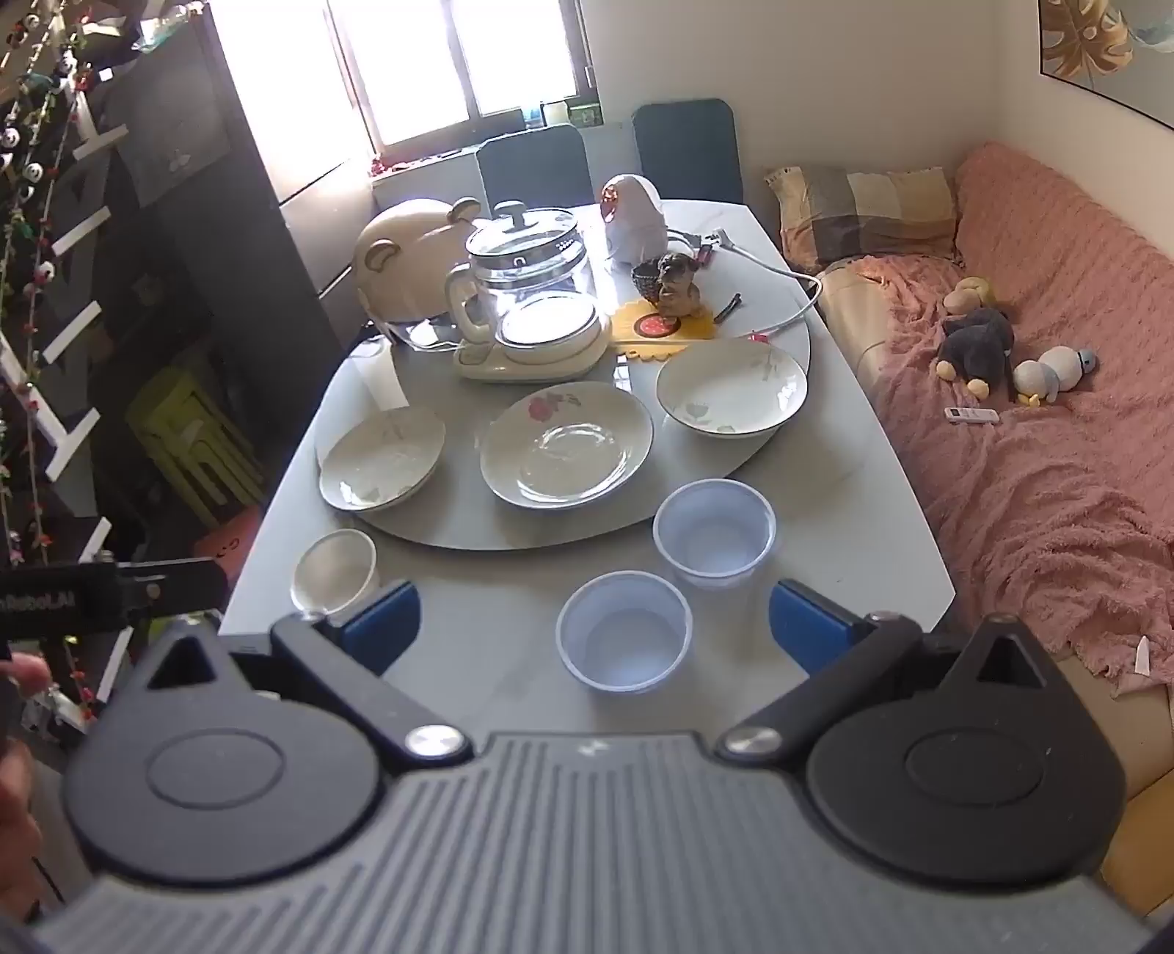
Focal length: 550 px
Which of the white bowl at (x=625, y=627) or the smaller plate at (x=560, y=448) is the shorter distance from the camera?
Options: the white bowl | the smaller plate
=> the white bowl
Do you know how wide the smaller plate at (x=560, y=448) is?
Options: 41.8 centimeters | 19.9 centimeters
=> 19.9 centimeters
